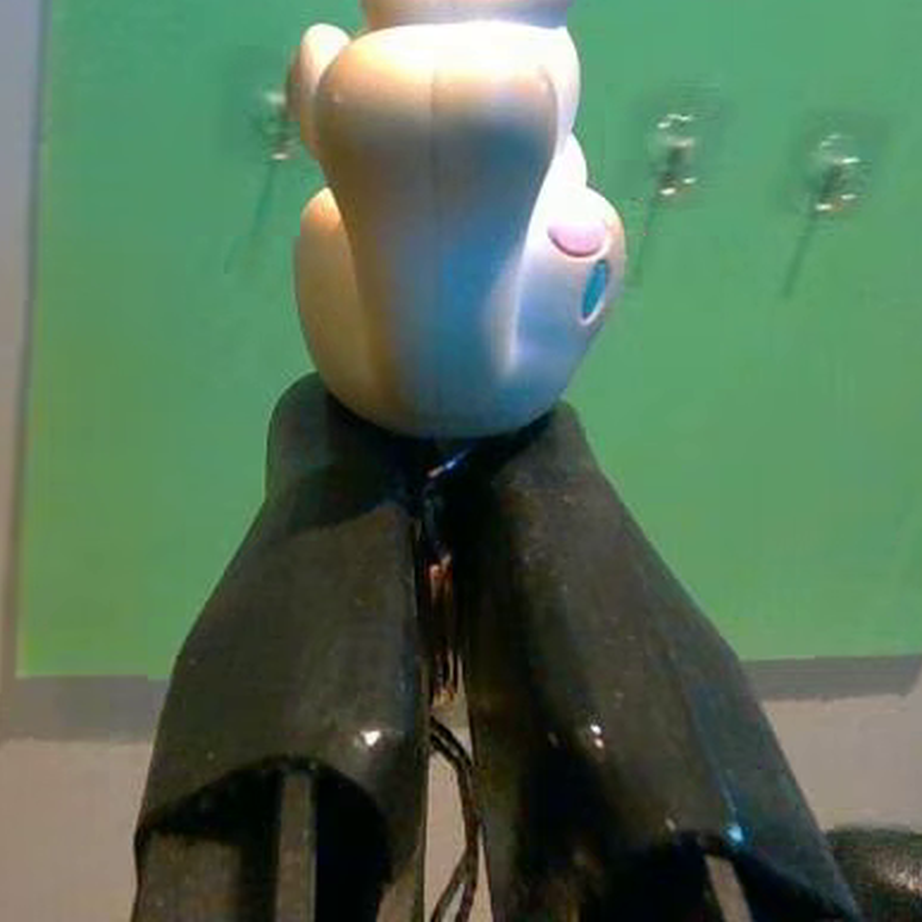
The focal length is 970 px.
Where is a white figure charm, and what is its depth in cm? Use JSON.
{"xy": [458, 244], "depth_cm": 6.9}
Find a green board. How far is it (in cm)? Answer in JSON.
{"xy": [160, 260], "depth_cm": 39.9}
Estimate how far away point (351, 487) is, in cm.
7.4
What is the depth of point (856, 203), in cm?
45.8
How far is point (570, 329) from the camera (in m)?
0.076
